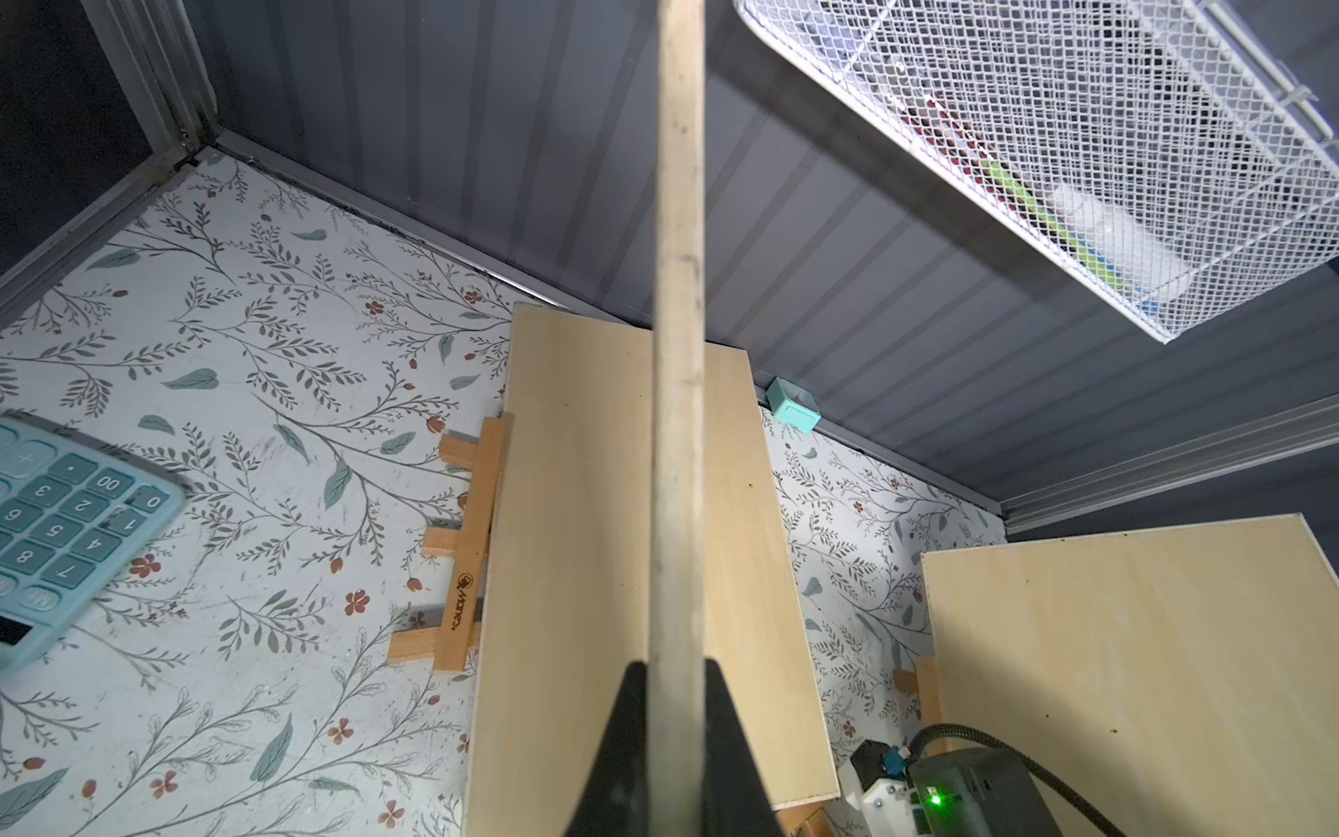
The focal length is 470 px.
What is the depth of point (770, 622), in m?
0.425
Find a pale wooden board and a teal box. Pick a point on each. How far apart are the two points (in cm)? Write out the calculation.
Pale wooden board: at (1160, 635), depth ≈ 40.8 cm
Teal box: at (792, 405), depth ≈ 60.5 cm
Gap in the image plane ≈ 33.0 cm
Depth gap = 60.5 − 40.8 = 19.7 cm
Total distance = √(gap in the image plane² + depth gap²) = √(33.0² + 19.7²) = 38.4 cm
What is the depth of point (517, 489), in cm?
40.3
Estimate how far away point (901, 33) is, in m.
0.272
